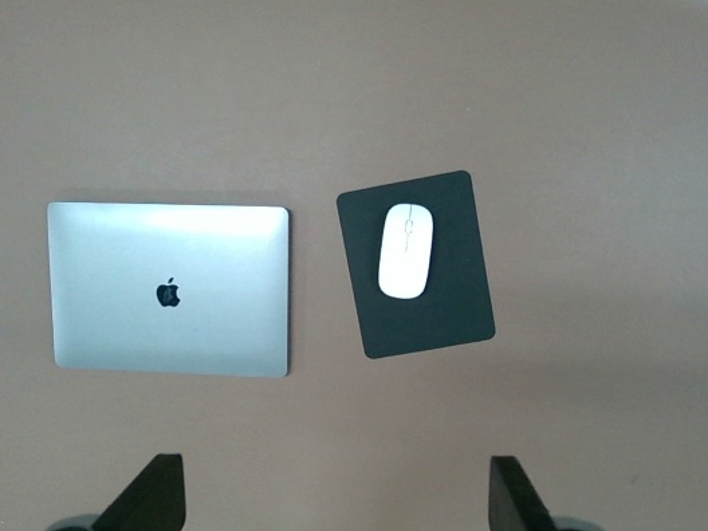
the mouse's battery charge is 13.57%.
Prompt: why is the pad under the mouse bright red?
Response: it's not red, it's nearly black

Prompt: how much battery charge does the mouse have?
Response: the mouse's battery is at 13.57%.

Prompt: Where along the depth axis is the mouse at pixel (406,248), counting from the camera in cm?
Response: 60.7 centimeters

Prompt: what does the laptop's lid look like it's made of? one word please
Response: metal

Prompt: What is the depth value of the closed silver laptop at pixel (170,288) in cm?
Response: 64.9 centimeters

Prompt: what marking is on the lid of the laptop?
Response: there's a dark apple logo with a bite taken out of it.

